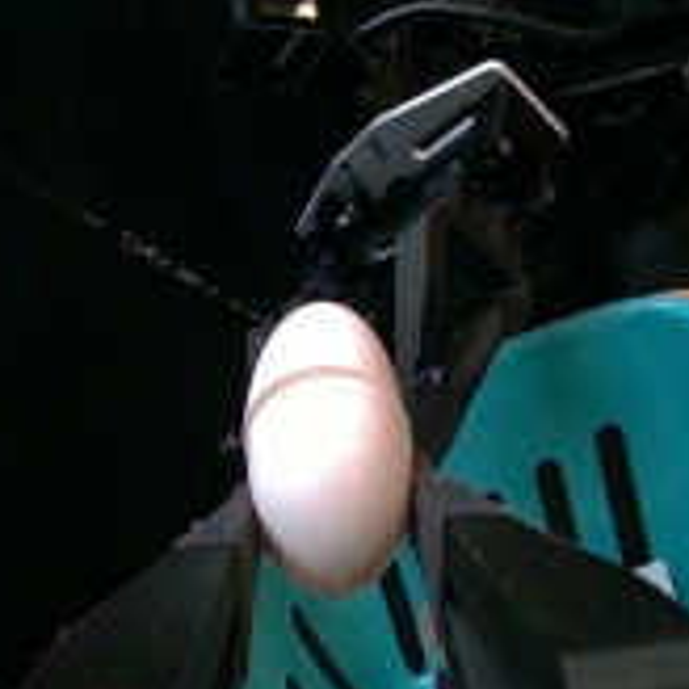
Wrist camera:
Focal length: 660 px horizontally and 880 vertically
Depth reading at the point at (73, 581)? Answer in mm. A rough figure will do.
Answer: 484
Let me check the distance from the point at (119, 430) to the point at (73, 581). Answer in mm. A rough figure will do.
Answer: 105
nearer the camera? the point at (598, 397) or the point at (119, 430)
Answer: point at (598, 397)
